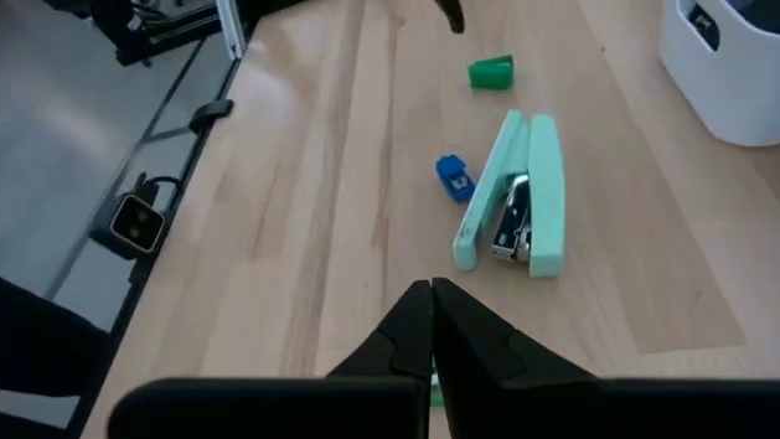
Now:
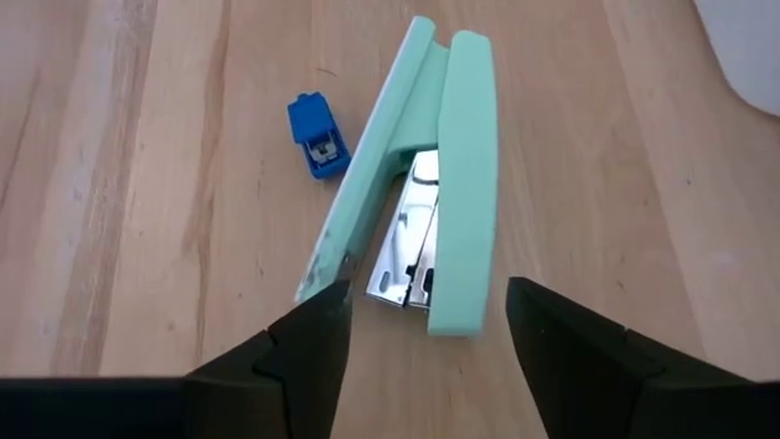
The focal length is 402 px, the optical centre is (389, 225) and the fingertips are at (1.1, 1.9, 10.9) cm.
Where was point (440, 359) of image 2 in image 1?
[538, 292]
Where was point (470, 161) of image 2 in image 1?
[547, 177]
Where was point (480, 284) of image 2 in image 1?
[560, 233]
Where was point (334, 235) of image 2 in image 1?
[473, 213]
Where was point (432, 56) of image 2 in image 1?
[520, 128]
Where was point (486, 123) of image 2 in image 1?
[555, 157]
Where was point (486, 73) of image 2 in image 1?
[553, 133]
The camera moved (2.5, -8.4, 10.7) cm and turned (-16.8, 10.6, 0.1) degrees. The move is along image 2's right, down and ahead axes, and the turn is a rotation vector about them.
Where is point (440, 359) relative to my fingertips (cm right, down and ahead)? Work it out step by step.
Same point in image 1: (538, 292)
Lens distortion: small
Without the rotation = (538, 292) rotated by (16.8, -10.6, -0.1) degrees = (457, 172)
Shift in y = 172 − 359 = -187 px
Pixels from centre = 172 − 225 = -53 px
Depth = (focal length × move down − pixels from centre × move ahead) / shift = (402 × (-8.4) − (-53) × 10.7) / (-187) = (-3376.8 − (-567.1)) / (-187) = -2809.7 / (-187) = 15.0 cm
Right of the camera = (x − centre x) × depth / focal length = (440 − 389) × 15.0 / 402 = 1.9 cm
Down from the camera = (y − centre y) × depth / focal length = (359 − 225) × 15.0 / 402 = 5.0 cm
Offset = (right, down, depth) − fingertips = (1.9, 5.0, 15.0) − (1.1, 1.9, 10.9) = (0.8, 3.1, 4.1) cm
Between the fingers? no
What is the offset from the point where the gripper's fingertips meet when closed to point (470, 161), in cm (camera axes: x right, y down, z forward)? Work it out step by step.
Same point in image 1: (547, 177)
Lens distortion: small
Without the rotation = (547, 177) rotated by (16.8, -10.6, -0.1) degrees = (474, 55)
Shift in y = 55 − 161 = -106 px
Pixels from centre = 55 − 225 = -170 px
Depth = (focal length × move down − pixels from centre × move ahead) / shift = (402 × (-8.4) − (-170) × 10.7) / (-106) = (-3376.8 − (-1819)) / (-106) = -1557.8 / (-106) = 14.7 cm
Right of the camera = (x − centre x) × depth / focal length = (470 − 389) × 14.7 / 402 = 3.0 cm
Down from the camera = (y − centre y) × depth / focal length = (161 − 225) × 14.7 / 402 = -2.3 cm
Offset = (right, down, depth) − fingertips = (3.0, -2.3, 14.7) − (1.1, 1.9, 10.9) = (1.9, -4.2, 3.8) cm
Between the fingers? no
